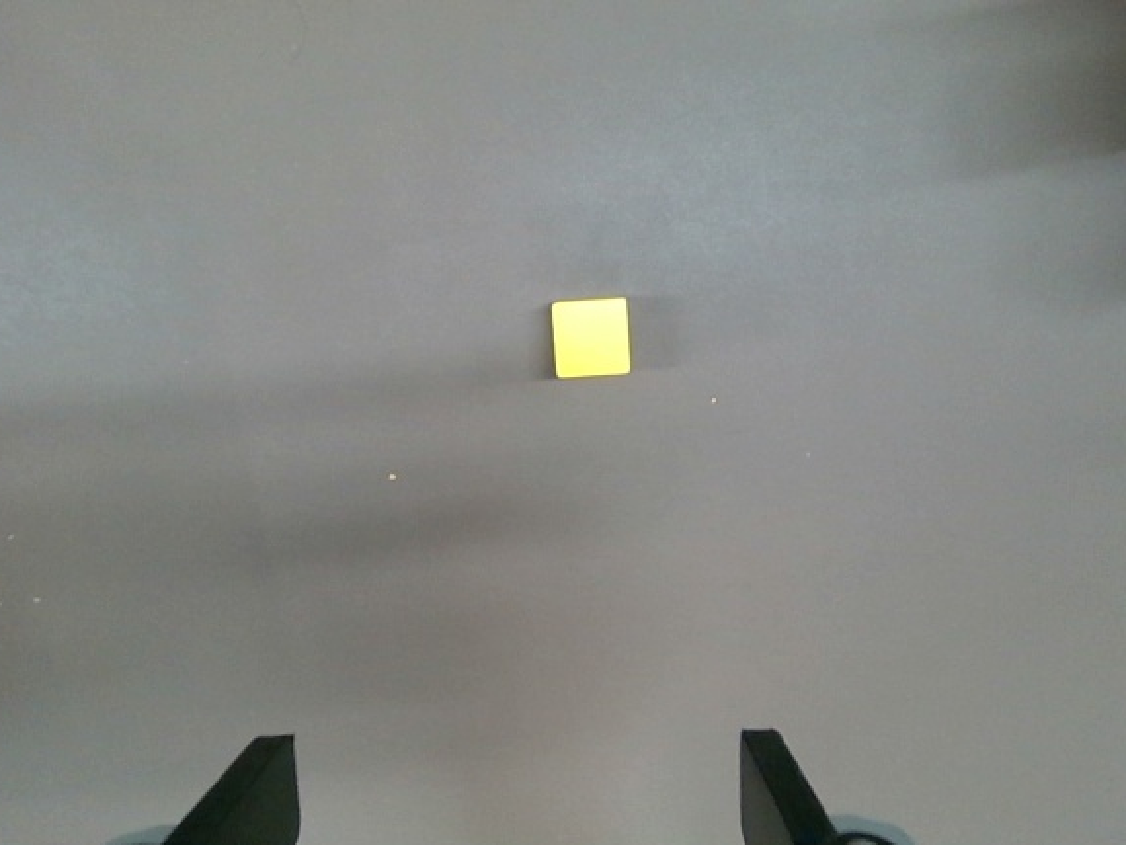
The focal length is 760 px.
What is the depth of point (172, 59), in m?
0.51
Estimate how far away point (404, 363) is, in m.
0.55
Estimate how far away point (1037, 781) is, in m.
0.63
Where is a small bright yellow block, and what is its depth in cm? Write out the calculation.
Position in the image: (588, 326)
Edges: (589, 301), (594, 375)
Span in the image = √((594 − 589)² + (375 − 301)²) = 74 px
Real span ≈ 4.8 cm
Distance from the camera = focal length × real span / span in the image = 760 × 4.8 / 74 = 49.3 cm
